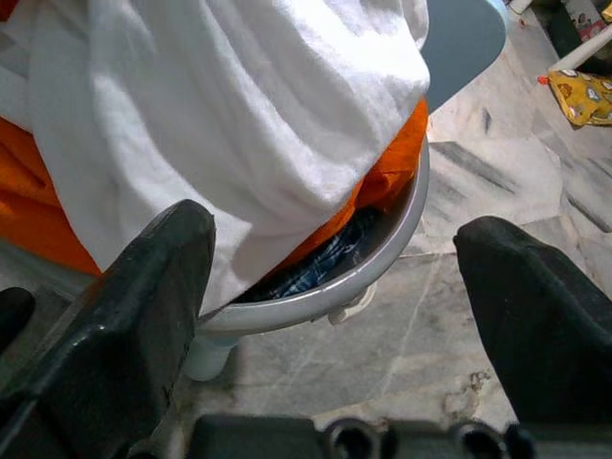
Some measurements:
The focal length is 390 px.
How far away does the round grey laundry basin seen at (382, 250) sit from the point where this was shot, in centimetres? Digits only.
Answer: 26
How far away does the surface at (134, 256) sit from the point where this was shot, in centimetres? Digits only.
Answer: 7
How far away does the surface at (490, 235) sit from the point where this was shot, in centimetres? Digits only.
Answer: 9
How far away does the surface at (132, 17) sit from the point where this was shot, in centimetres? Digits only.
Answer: 13
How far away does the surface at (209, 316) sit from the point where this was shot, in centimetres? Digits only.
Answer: 19
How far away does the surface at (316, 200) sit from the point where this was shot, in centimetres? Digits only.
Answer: 17
